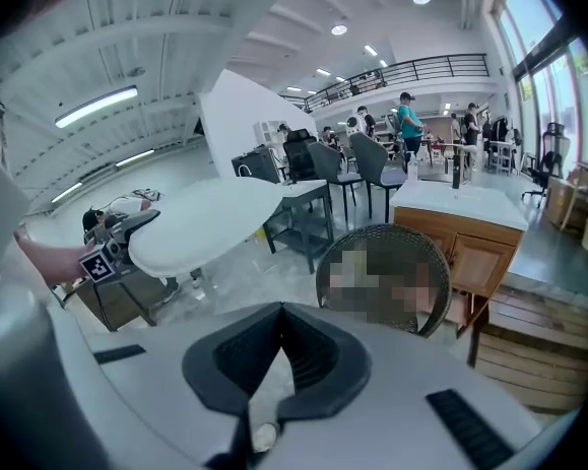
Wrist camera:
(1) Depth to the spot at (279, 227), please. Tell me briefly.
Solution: Its depth is about 86.0 in.
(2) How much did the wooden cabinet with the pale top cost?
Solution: Can't tell from a photo.
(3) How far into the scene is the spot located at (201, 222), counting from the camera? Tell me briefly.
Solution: Approximately 8.3 in.
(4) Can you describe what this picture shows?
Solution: It's a wide-angle view of a large, bright indoor space with a white oval tabletop, chairs, a wooden cabinet with a pale top, several people in the background and a railed upper level.
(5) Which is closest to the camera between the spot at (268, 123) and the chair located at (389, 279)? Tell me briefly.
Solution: I'd say the chair located at (389, 279).
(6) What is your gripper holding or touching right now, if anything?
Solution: Nothing that I can see.
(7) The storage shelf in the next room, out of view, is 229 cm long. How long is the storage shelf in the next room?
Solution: The storage shelf in the next room is 229 cm long.
